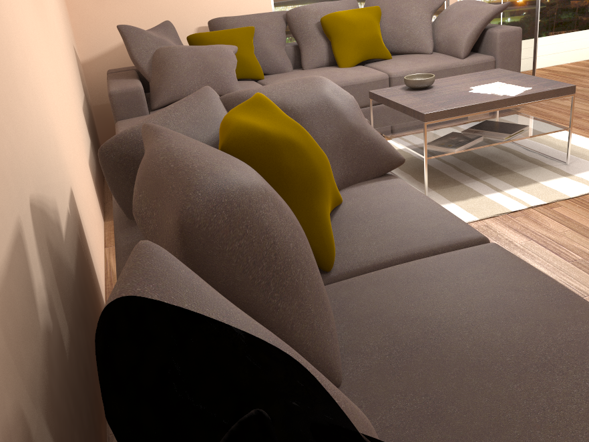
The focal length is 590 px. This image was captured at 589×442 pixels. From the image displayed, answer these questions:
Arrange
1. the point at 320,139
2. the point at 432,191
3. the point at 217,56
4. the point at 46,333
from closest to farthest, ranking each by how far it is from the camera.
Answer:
the point at 46,333, the point at 320,139, the point at 432,191, the point at 217,56

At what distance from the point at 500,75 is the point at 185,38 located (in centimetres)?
301

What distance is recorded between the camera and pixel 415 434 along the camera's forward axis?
1.25m

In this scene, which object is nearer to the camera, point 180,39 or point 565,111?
point 565,111

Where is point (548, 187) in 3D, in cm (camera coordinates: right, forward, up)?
(162, 376, 21)

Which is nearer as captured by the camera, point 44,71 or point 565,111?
point 44,71

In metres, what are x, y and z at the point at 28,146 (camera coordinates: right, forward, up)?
(-0.86, 1.93, 0.24)

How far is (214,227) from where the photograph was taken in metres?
1.22

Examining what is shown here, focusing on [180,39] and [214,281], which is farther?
[180,39]

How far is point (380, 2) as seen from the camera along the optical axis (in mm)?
5607

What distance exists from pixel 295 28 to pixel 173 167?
4507 millimetres

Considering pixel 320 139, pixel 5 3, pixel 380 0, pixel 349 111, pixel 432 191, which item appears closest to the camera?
pixel 5 3

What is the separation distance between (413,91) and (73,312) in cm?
296

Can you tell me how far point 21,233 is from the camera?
1542 millimetres

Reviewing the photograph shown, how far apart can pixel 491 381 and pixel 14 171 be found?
53.2 inches

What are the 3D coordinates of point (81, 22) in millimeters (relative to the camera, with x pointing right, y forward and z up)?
(-1946, 5477, 1818)

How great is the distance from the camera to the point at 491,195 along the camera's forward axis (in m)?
3.75

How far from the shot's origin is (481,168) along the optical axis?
4.21 metres

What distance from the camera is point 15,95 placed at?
1.90 metres

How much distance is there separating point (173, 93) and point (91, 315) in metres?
2.51

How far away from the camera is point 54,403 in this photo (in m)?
1.48

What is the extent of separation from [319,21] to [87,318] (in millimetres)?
3977

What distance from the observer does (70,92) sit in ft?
12.5
